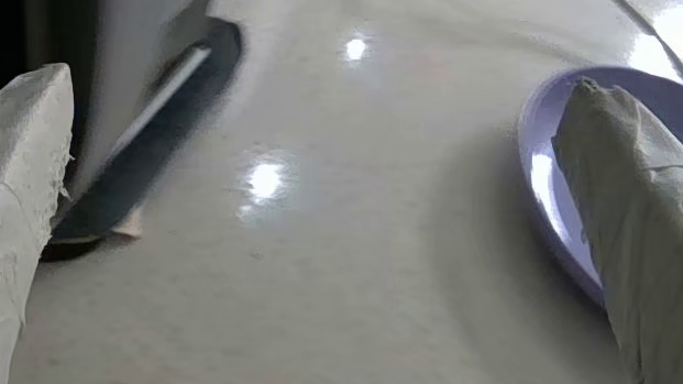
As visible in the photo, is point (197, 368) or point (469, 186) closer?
point (197, 368)

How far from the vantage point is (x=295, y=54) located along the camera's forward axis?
1.391 ft

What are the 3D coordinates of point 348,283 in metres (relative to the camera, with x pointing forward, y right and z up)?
(0.347, 0.002, -0.043)

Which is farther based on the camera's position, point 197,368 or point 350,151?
point 350,151

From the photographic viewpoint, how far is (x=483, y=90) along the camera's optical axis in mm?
452

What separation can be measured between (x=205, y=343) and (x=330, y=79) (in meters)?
0.18

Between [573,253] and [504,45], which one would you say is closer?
[573,253]

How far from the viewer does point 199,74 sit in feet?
1.21

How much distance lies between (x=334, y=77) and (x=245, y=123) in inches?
2.69

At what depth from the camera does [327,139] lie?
0.40 meters

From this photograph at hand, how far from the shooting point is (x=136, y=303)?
1.007 ft

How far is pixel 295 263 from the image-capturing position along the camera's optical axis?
0.34 m

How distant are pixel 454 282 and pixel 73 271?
0.603ft

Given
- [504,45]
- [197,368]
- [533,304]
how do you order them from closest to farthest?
1. [197,368]
2. [533,304]
3. [504,45]

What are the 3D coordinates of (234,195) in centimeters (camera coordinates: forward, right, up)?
(35.7, -5.5, -0.1)

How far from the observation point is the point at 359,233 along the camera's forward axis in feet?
1.20

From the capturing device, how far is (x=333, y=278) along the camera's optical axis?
1.133 ft

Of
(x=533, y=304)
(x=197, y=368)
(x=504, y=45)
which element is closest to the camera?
(x=197, y=368)

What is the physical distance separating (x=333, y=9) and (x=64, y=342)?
0.27m

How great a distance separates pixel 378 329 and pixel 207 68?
0.16 meters

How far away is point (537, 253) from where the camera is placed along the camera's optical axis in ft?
1.29

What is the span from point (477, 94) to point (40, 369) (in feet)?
0.97

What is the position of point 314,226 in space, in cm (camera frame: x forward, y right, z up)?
(36.0, -1.5, -1.7)
